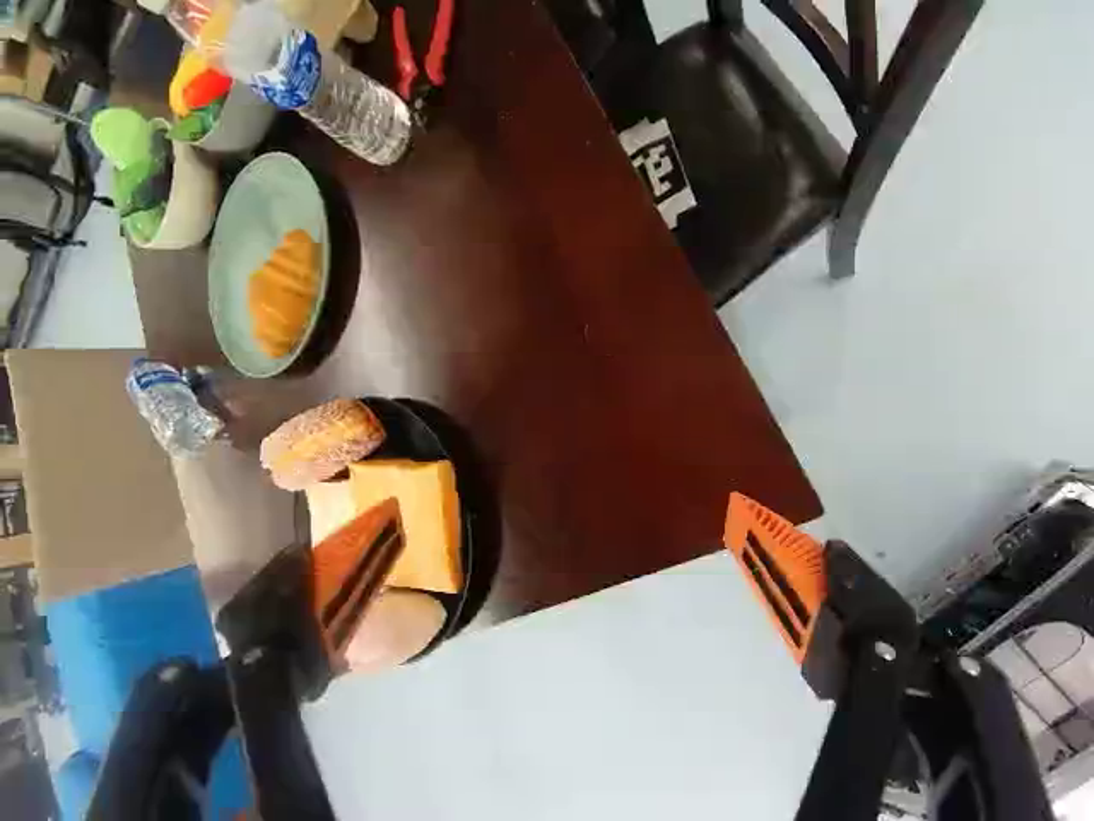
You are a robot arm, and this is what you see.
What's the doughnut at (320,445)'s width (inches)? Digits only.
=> 2.5
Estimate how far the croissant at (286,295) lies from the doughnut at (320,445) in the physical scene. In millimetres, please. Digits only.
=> 186
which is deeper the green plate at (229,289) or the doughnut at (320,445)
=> green plate
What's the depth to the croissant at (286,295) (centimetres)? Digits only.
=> 42.7
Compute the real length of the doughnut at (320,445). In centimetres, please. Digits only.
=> 11.2
